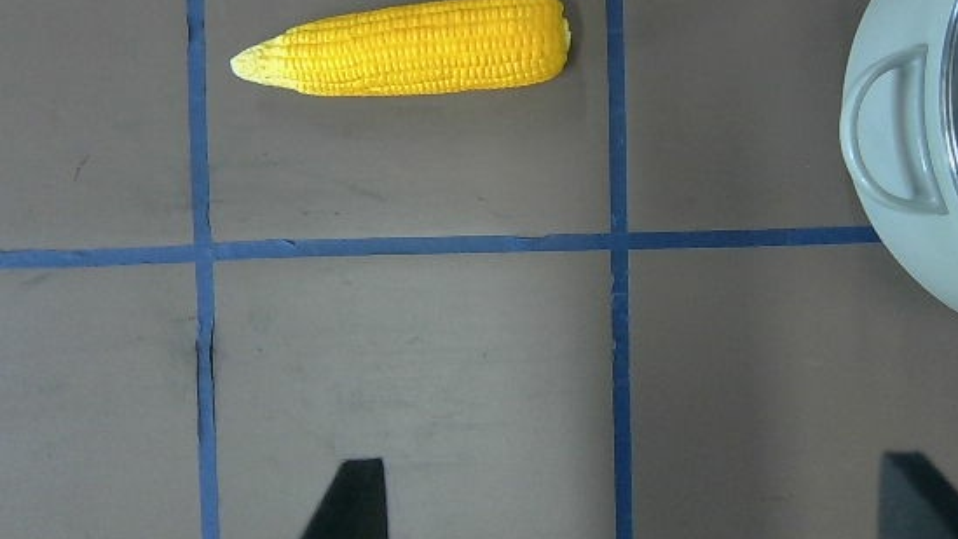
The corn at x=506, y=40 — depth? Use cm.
The camera is 42 cm from the corn at x=506, y=40.
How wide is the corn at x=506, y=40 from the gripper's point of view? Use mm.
About 47 mm across.
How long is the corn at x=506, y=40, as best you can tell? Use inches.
7 in.
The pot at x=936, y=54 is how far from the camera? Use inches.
Somewhere near 13 in.
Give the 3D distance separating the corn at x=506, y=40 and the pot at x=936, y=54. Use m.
About 0.20 m apart.
